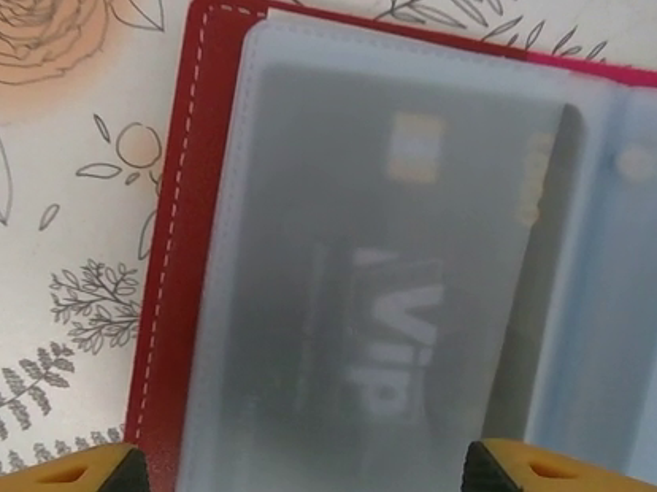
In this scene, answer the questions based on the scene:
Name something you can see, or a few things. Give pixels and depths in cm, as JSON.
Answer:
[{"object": "holder", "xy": [167, 264], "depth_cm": 11.5}, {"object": "dark card", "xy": [380, 326], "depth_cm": 11.3}]

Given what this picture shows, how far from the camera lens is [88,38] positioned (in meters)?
0.111

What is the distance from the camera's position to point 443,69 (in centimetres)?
10.9

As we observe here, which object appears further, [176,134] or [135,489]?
[176,134]

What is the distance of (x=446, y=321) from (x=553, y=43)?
0.172 ft

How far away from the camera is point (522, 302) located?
11.4 cm

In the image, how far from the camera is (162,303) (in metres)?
0.116

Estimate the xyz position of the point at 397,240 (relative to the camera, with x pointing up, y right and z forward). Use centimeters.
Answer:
(0.1, 1.2, 11.1)

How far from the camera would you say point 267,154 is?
110mm

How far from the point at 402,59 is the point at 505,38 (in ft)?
0.062

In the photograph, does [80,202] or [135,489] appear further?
[80,202]

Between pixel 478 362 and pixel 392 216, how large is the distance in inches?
1.22

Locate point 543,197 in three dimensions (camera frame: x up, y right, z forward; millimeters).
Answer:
(9, 38, 112)

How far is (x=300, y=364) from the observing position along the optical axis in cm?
11.4

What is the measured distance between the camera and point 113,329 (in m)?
0.117

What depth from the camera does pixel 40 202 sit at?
115 mm

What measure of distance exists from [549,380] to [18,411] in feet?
0.334
